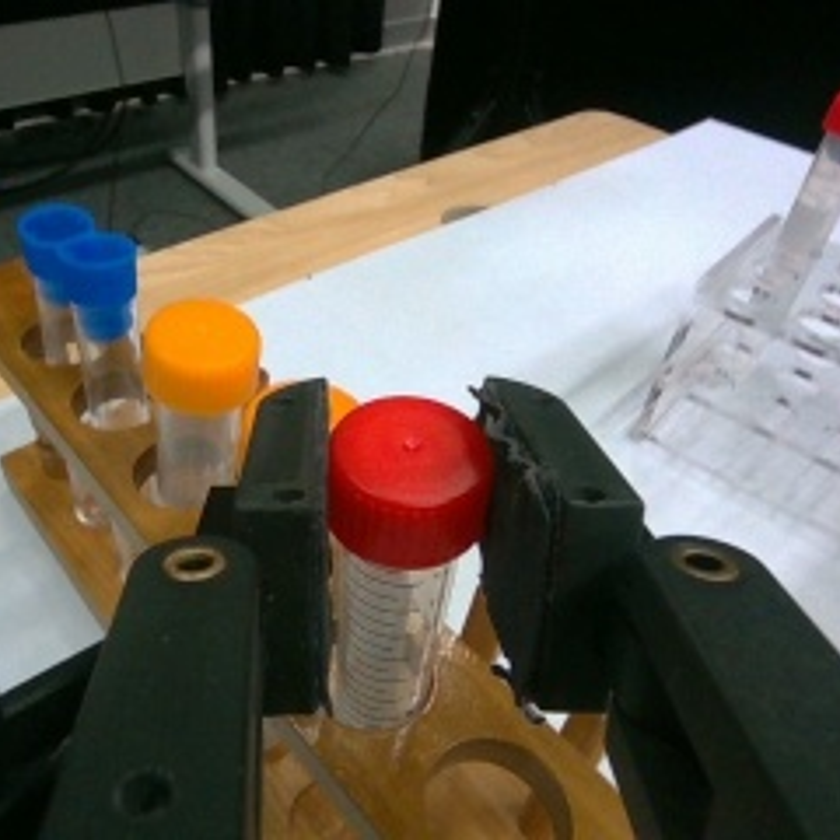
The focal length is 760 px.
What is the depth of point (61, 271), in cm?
16.3
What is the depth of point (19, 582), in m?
0.243
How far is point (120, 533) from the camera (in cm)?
17.0
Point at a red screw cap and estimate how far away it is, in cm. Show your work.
Pixel: (407, 446)
Endpoints: (411, 397), (411, 568)
Span in the image = 568 - 397 = 171 px
Real span: about 2.1 cm
Distance from the camera = focal length * real span / span in the image = 760 * 2.1 / 171 = 9.3 cm
